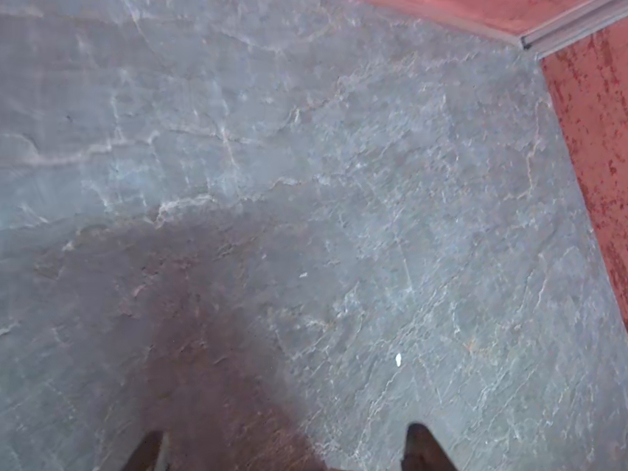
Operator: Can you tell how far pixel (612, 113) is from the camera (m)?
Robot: 0.698 metres.
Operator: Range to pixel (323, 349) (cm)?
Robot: 32.1 centimetres.
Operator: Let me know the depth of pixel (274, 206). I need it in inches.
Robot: 12.4 inches.
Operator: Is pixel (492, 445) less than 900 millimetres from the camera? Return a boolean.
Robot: True
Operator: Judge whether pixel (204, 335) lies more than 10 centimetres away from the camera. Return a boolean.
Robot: True
